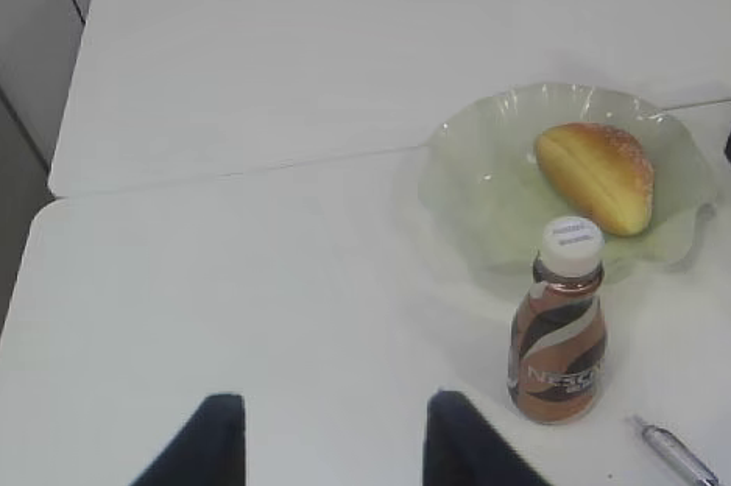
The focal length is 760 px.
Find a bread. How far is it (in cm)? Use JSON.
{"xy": [596, 165], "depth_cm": 58.7}
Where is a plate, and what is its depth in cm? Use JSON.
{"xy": [490, 200], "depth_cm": 64.7}
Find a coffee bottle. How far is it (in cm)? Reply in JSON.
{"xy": [558, 326], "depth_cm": 43.9}
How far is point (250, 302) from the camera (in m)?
0.620
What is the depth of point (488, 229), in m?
0.628
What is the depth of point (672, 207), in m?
0.576
